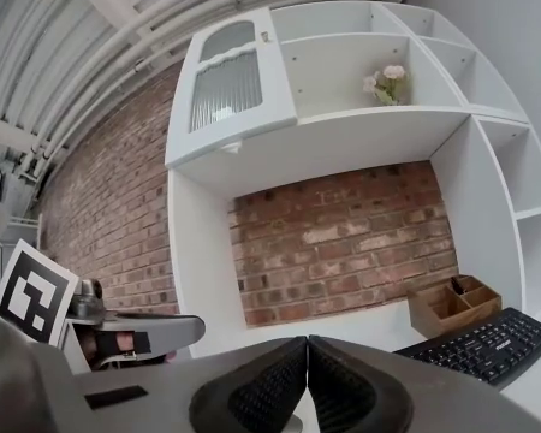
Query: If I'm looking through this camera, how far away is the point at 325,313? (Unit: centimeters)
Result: 51.4 cm
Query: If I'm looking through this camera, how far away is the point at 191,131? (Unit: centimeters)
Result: 40.1 cm
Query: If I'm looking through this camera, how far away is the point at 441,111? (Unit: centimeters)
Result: 26.5 cm
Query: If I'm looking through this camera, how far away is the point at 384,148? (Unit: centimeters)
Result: 41.8 cm
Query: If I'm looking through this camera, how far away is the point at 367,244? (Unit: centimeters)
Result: 52.7 cm
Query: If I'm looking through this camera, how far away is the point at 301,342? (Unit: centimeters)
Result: 8.6 cm
